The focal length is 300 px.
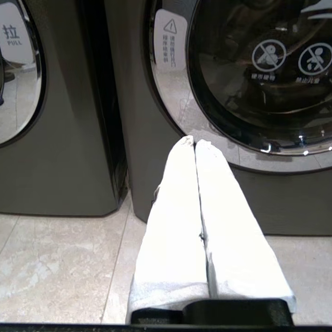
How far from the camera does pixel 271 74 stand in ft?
1.677

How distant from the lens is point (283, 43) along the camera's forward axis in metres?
0.473

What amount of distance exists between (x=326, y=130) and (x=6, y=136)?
0.672 meters

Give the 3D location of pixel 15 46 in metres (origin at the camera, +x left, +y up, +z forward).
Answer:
(0.259, 0.205, 0.519)

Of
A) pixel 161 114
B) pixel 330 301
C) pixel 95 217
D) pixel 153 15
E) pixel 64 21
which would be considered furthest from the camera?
pixel 95 217

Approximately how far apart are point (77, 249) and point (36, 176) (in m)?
0.242

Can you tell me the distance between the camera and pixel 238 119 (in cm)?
58.6

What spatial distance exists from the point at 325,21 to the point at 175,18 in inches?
8.72

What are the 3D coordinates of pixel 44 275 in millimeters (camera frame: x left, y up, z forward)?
(328, -295, 811)

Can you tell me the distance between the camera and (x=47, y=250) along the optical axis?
85.9cm

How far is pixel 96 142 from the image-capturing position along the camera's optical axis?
71.1cm

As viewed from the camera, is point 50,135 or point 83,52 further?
point 50,135

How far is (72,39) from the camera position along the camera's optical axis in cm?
52.7

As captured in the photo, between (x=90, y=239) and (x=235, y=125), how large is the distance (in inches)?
21.47

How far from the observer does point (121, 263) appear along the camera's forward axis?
83.4 cm

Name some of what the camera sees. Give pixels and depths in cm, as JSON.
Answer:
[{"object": "pale floor", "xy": [10, 263], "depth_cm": 83.6}]

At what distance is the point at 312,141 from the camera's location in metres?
0.600

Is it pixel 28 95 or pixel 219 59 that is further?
pixel 28 95
